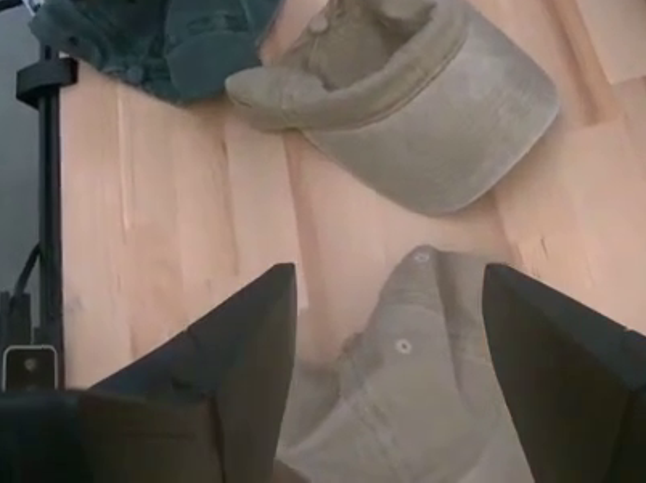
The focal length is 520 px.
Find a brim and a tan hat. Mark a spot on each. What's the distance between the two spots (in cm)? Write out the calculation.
Brim: pixel (434, 154), depth ≈ 32.9 cm
Tan hat: pixel (405, 84), depth ≈ 32.6 cm
Offset in the image plane ≈ 4.8 cm
Depth offset = 32.9 - 32.6 = 0.3 cm
Total distance = sqrt(offset in the image plane^2 + depth offset^2) = sqrt(4.8^2 + 0.3^2) = 4.8 cm
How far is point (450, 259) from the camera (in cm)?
32.6
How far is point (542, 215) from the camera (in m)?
0.34
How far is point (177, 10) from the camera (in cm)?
38.5
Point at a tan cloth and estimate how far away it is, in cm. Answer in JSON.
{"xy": [399, 418], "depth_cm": 26.0}
